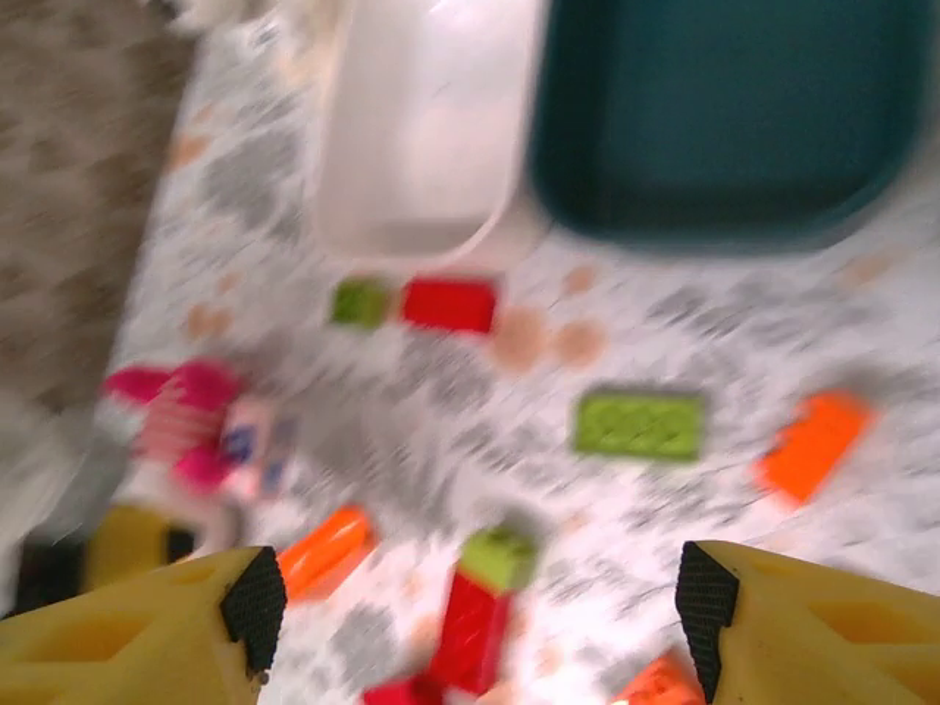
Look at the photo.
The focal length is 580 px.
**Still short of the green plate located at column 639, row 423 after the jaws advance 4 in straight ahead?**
Yes.

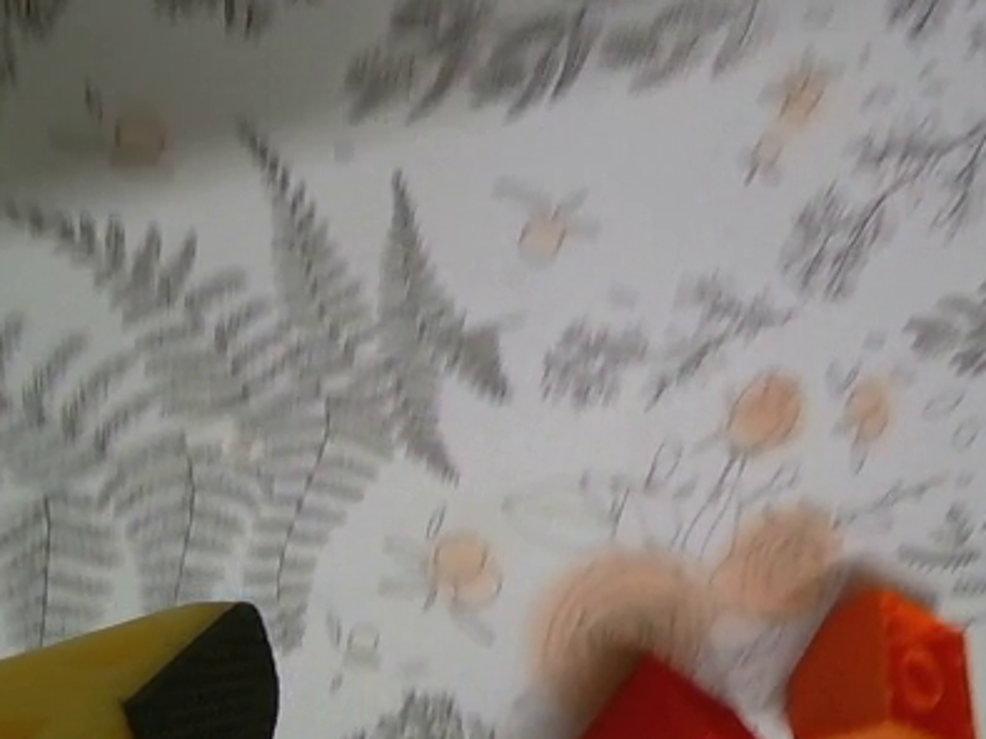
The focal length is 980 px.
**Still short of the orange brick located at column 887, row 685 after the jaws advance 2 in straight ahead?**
Yes.

